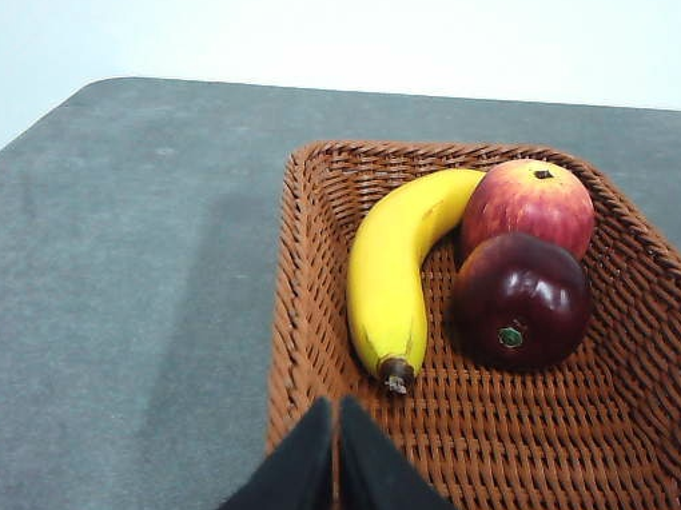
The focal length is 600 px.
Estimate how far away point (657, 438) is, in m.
0.26
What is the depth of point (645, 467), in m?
0.25
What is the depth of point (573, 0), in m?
0.64
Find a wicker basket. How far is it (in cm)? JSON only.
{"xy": [602, 462], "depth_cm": 25.3}
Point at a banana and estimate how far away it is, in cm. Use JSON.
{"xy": [398, 231], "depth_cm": 31.9}
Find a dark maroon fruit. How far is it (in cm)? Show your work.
Position in the image: (522, 305)
Edges: (453, 300), (590, 300)
Size in the image = 590 - 453 = 137 px
Actual size ≈ 6.1 cm
Depth = focal length · actual size / size in the image = 600 · 6.1 / 137 = 26.7 cm
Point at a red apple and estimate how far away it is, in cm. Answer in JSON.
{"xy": [526, 195], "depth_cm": 31.6}
